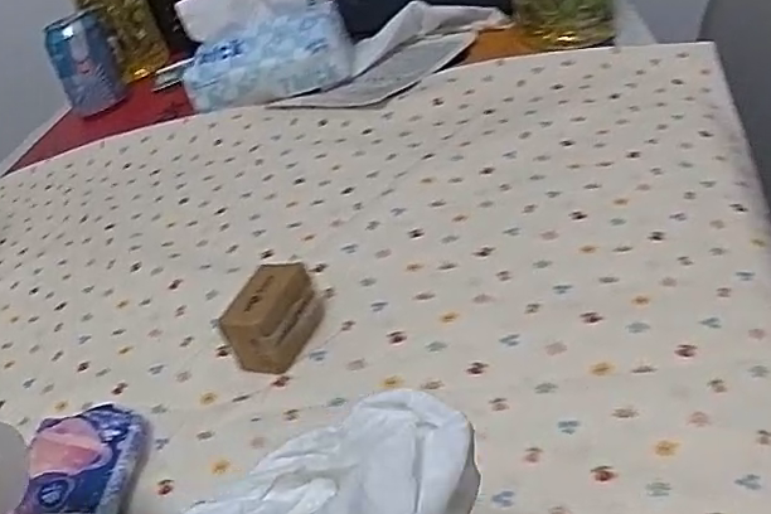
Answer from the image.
- Assuming the camera doesn't move, which way should the small blue tissue pack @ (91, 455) be pushed sideways so it sits in the horizontal centre of the image?
- Right
- Moving the small blue tissue pack toward the little brown box @ (272, 318): is that a move to the left or to the right in this view?
- Right
- Would the robot find the little brown box @ (272, 318) too wide for its fingers, which open to 12 centimetres?
- No
- To end up at the white tissue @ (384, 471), should the small blue tissue pack be nudged left or right?
- Right
- Relative to where the little brown box @ (272, 318) is, is the white tissue farther from the lens or closer to it?
- Closer
- In the image, should the white tissue move up or down to reach the little brown box @ (272, 318)?
- Up
